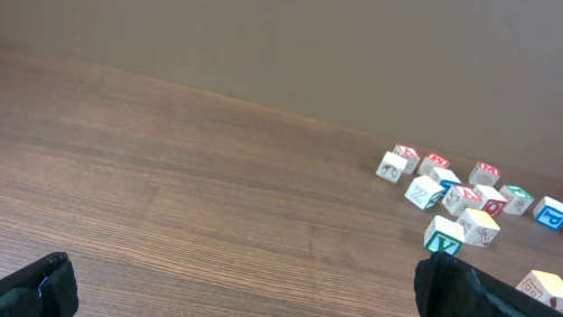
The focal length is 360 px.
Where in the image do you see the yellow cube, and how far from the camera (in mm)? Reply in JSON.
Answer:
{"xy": [549, 290], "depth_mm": 367}

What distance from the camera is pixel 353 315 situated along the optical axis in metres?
0.312

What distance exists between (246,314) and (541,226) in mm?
458

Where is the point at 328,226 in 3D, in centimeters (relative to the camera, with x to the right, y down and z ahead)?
(4.9, 7.3, 39.9)

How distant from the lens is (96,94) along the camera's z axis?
1.635 ft

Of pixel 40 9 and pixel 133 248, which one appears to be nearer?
pixel 133 248

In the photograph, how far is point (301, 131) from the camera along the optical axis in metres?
0.576

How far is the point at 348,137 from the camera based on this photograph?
0.608 m

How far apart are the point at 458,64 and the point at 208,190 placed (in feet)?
1.473

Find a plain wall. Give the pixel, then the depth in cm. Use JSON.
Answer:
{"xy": [283, 18], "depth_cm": 55.2}

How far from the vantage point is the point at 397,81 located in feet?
1.991

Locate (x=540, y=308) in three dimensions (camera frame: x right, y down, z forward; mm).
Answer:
(46, 27, 69)

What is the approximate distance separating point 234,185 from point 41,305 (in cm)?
33.3

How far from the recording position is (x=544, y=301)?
0.370 m

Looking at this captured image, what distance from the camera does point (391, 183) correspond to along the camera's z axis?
20.43 inches

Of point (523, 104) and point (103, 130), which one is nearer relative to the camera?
point (103, 130)

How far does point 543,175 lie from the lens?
27.35 inches

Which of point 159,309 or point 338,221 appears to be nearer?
point 159,309

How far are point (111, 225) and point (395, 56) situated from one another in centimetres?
48.2
